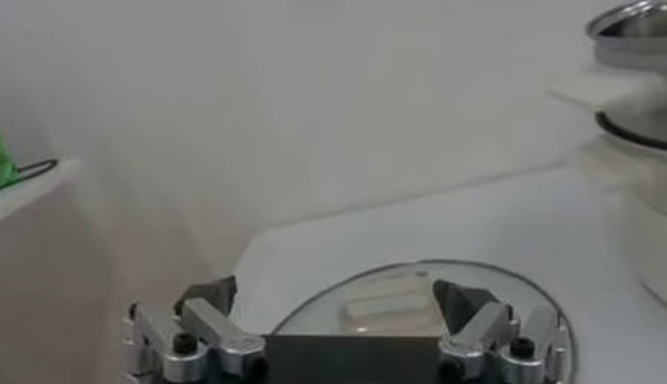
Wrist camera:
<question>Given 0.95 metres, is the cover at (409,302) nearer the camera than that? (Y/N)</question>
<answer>Y</answer>
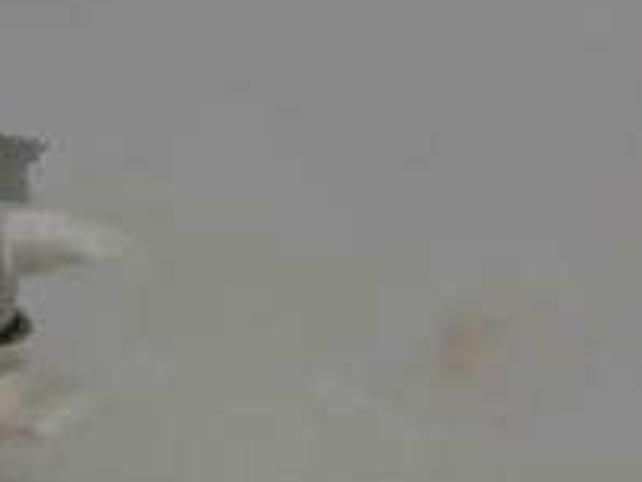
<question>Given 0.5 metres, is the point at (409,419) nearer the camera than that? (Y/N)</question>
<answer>N</answer>
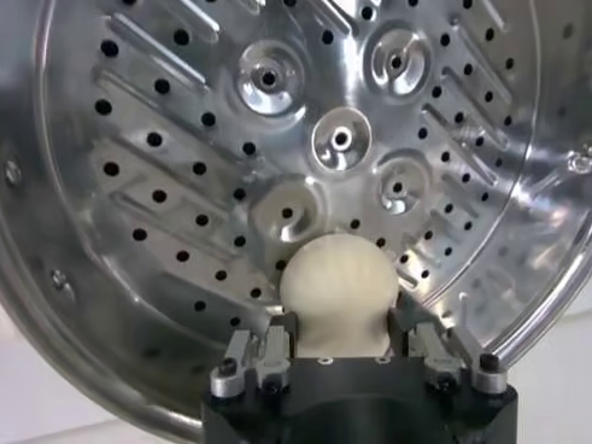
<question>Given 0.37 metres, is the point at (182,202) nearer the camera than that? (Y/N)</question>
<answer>Y</answer>
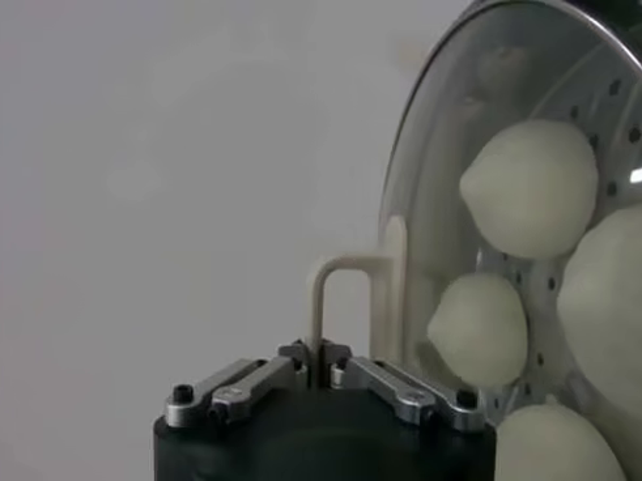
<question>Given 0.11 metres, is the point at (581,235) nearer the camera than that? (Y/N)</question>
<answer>N</answer>
